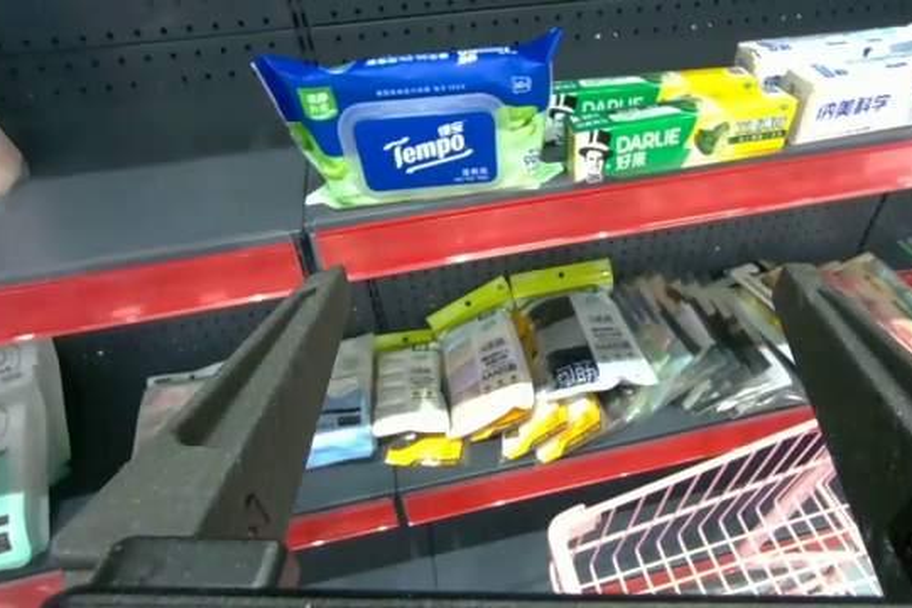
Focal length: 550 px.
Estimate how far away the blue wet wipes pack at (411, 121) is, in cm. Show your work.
Physical size: about 18.0 cm
Edges: (290, 132), (547, 109)
Apparent size = sqrt((547 - 290)^2 + (132 - 109)^2) = 258 px
Depth = focal length * physical size / apparent size = 550 * 18.0 / 258 = 38.4 cm
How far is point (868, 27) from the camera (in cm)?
75.0
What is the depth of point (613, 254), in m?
0.911
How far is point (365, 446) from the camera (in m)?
0.754
